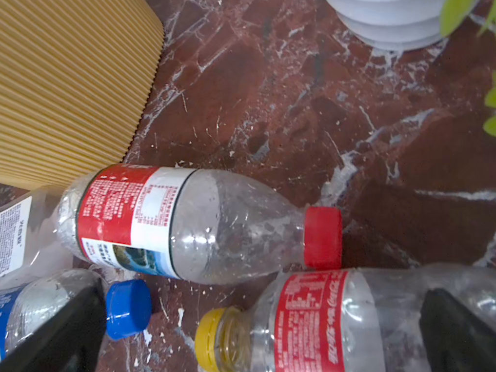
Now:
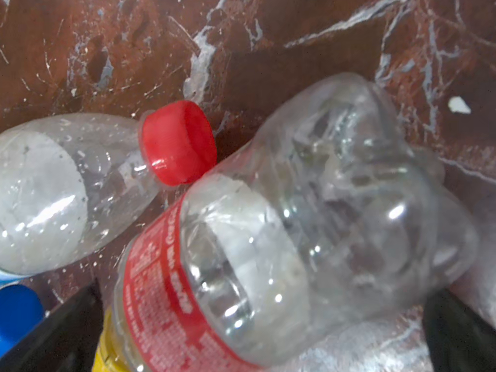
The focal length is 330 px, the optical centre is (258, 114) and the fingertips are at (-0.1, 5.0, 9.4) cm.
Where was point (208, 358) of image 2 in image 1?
out of view
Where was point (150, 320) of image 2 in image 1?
[296, 348]
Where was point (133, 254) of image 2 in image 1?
[289, 292]
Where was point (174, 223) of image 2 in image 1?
[336, 293]
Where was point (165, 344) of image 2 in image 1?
[300, 371]
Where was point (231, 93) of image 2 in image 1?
[361, 208]
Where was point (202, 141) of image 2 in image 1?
[342, 238]
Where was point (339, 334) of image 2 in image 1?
out of view
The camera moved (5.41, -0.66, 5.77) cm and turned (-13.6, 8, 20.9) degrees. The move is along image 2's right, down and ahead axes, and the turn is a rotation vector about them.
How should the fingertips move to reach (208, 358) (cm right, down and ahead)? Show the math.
Same point in image 1: out of view, so can't triangulate
Estimated depth ≈ 9.3 cm
Right of the camera ≈ -1.4 cm
Down from the camera ≈ 6.5 cm
From the fingertips = (right, down, depth) − fingertips = (-1.4, 6.5, 9.3) − (-0.1, 5.0, 9.4) = (-1.3, 1.5, -0.1) cm
Would closing now pinch that exact spot? maybe
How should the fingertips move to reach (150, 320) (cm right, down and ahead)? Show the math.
Same point in image 1: (296, 348)
Lens distortion: small
Corrected for the turn = (296, 348) rotated by (13.6, -8, -20.9) degrees = (306, 227)
Parallax in x = 306 − 150 = 156 px
Pixels from centre = 306 − 258 = 48 px
Depth = (focal length × move right − pixels from centre × move ahead) ÷ parallax = (330 × 5.41 − 48 × 5.77) ÷ 156 = (1785.3 − 276.96) ÷ 156 = 1508.34 ÷ 156 = 9.7 cm
Right of the camera ≈ -3.2 cm
Down from the camera ≈ 5.7 cm
From the fingertips = (right, down, depth) − fingertips = (-3.2, 5.7, 9.7) − (-0.1, 5.0, 9.4) = (-3.1, 0.7, 0.3) cm
Would closing now pinch that exact spot? maybe
